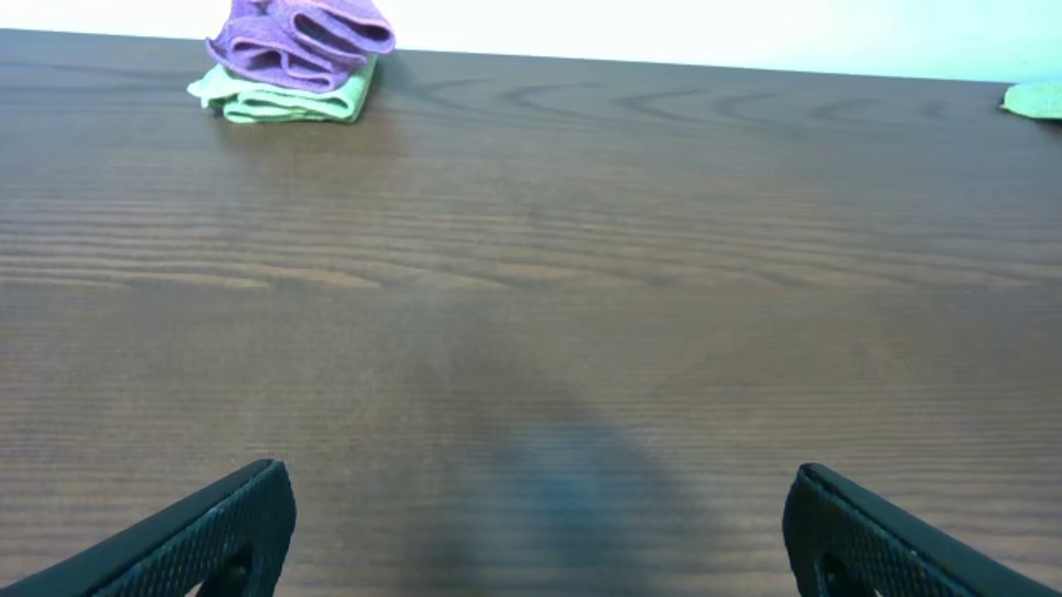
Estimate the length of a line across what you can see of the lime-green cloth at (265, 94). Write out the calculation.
True span ≈ 12.6 cm
Endpoints: (200, 98), (367, 89)
Span in pixels = sqrt((367 - 200)^2 + (98 - 89)^2) = 167 px
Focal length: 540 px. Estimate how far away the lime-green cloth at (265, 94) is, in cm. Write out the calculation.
Distance from the camera = focal length * true span / span in pixels = 540 * 12.6 / 167 = 40.7 cm
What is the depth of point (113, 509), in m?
0.21
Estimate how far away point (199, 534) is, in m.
0.07
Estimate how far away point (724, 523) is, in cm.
23.4
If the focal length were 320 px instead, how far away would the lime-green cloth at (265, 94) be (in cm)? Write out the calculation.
Distance from the camera = focal length * true span / span in pixels = 320 * 12.6 / 167 = 24.1 cm
